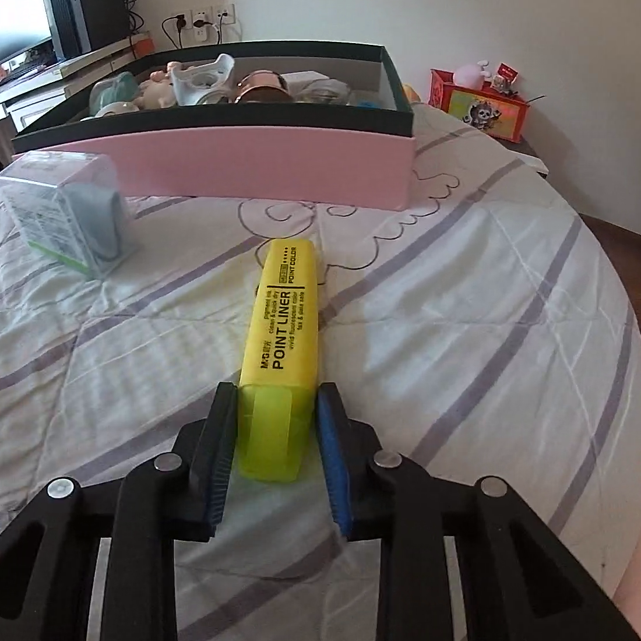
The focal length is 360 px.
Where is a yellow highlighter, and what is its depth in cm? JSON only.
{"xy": [284, 326], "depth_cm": 12.7}
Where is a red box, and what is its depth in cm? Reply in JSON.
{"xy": [479, 103], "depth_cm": 90.9}
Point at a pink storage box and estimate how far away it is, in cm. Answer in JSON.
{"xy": [222, 162], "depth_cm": 19.1}
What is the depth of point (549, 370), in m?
0.118
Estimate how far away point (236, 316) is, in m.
0.151
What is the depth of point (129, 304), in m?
0.158
